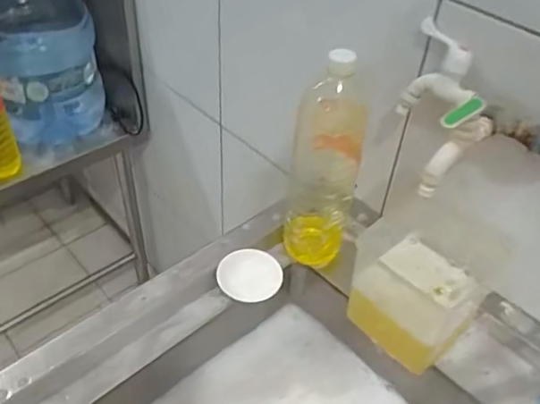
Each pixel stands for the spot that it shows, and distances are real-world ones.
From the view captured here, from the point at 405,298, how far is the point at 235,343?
29.8 centimetres

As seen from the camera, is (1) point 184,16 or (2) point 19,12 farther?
(1) point 184,16

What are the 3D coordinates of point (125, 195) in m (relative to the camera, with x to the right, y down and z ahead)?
(-0.463, -0.021, 1.712)

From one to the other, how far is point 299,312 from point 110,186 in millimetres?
1279

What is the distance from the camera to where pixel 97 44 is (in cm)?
120.4

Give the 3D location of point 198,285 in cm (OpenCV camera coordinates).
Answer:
(-9.7, 11.4, 72.6)

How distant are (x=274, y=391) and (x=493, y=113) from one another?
0.470 m

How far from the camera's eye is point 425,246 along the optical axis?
0.719m

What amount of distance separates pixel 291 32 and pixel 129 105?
1.570 ft

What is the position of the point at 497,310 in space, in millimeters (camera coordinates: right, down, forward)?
(301, 144, 707)

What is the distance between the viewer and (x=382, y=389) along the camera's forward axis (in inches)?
30.15

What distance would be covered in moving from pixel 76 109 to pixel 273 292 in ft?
2.499

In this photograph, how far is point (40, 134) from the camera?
120.7 cm

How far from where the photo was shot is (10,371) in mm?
621

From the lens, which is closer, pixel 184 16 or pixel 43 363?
pixel 43 363

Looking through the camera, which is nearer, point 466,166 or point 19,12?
point 466,166

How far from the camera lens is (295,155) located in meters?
0.710

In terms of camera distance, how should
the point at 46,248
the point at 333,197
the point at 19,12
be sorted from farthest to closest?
1. the point at 46,248
2. the point at 19,12
3. the point at 333,197

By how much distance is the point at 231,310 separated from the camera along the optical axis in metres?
0.721

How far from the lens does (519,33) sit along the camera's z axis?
1.850ft

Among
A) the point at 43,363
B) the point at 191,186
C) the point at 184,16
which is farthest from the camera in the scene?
the point at 191,186

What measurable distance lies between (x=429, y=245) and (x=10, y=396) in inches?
21.46

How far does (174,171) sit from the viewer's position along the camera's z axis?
5.198 ft
